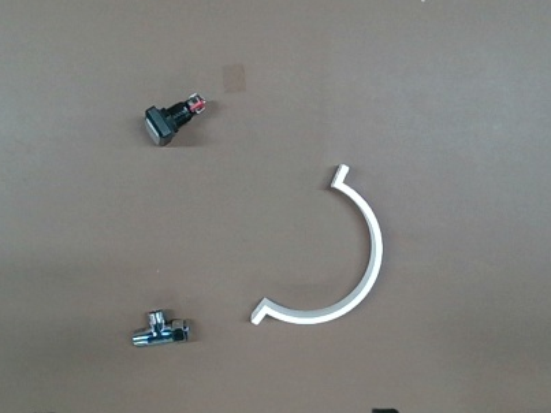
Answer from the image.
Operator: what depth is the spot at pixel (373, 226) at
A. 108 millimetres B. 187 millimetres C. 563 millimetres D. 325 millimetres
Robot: C. 563 millimetres
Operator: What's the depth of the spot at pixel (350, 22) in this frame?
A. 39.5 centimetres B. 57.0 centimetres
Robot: B. 57.0 centimetres
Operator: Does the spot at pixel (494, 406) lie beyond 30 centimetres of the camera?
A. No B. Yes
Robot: B. Yes
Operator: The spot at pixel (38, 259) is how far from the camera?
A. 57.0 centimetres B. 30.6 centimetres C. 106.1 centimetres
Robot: A. 57.0 centimetres
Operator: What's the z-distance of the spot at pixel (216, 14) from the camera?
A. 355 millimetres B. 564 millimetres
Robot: B. 564 millimetres
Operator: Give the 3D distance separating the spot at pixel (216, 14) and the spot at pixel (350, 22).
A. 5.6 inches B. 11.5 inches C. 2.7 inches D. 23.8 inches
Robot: A. 5.6 inches
